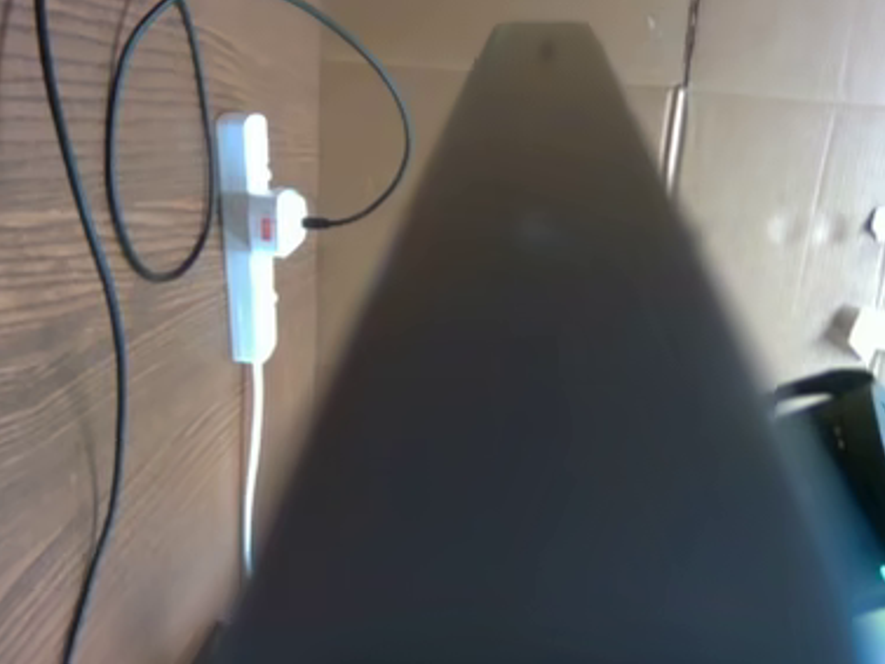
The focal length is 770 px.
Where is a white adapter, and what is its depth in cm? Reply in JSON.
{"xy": [266, 209], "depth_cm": 60.3}
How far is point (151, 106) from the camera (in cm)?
47.1
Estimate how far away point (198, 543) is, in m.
0.608
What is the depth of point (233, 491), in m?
0.696
